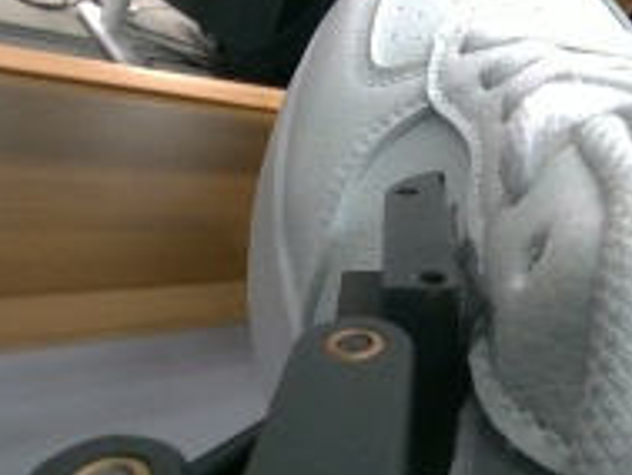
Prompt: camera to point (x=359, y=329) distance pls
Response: about 7.9 centimeters

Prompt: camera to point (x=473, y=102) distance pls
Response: about 12.6 centimeters

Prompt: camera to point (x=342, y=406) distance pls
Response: about 6.7 centimeters

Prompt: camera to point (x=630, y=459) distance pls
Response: about 6.6 centimeters

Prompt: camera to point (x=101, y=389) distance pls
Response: about 30.2 centimeters

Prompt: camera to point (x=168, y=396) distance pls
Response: about 31.3 centimeters

